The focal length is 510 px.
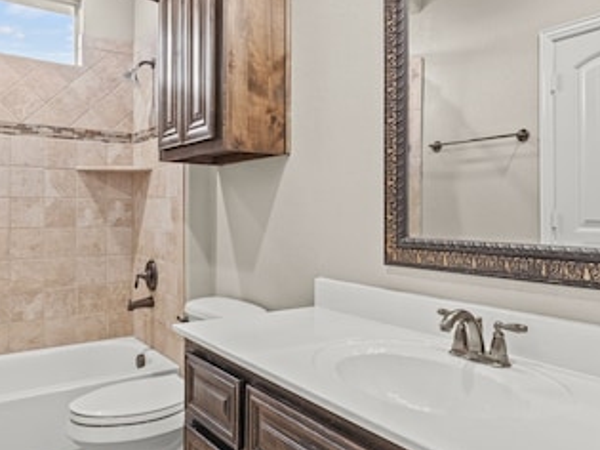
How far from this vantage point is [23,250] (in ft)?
9.61

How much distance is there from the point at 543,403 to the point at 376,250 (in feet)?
2.41

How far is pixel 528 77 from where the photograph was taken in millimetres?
1201

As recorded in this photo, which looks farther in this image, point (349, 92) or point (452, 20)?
point (349, 92)

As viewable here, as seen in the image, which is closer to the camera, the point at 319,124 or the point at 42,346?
the point at 319,124

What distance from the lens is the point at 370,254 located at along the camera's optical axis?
160 cm

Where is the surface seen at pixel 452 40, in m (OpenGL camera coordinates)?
(0.41, 0.49, -1.36)

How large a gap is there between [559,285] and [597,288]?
0.08 m

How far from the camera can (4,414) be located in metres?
2.22

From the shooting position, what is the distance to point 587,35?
1.07m

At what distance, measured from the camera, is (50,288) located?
3.01 metres

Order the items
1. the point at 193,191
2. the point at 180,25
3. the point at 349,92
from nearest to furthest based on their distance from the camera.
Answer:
the point at 349,92 < the point at 180,25 < the point at 193,191

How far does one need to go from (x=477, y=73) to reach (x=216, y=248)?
1.53 meters

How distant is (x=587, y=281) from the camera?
1059mm

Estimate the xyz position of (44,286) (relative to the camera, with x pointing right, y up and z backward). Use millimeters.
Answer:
(-1486, -357, -2994)

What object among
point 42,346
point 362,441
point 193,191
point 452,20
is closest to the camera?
point 362,441

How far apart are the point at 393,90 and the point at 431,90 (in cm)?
12

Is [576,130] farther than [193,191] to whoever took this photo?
No

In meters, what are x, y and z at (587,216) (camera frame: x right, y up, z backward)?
(0.60, 0.02, -1.07)

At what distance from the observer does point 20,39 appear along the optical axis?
9.65 feet

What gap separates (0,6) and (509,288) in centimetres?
313

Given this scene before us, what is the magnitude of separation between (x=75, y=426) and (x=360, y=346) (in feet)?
4.19

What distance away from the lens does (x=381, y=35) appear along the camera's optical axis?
1.53 metres
